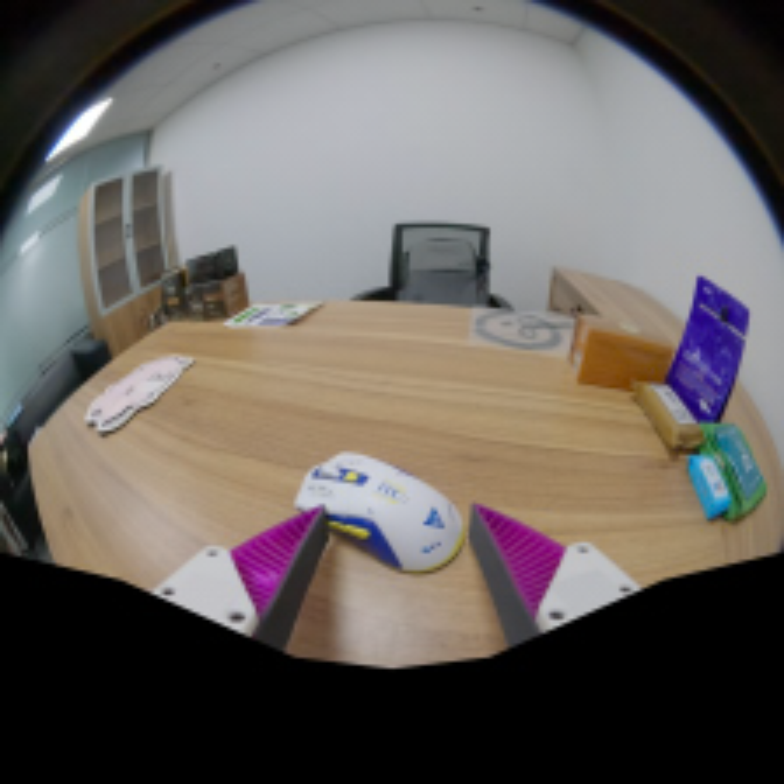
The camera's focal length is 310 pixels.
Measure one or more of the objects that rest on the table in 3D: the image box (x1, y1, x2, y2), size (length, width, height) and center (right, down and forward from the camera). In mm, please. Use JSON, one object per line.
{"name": "white computer mouse", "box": [294, 452, 466, 570], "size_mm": [109, 50, 44], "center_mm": [-9, 79, 186]}

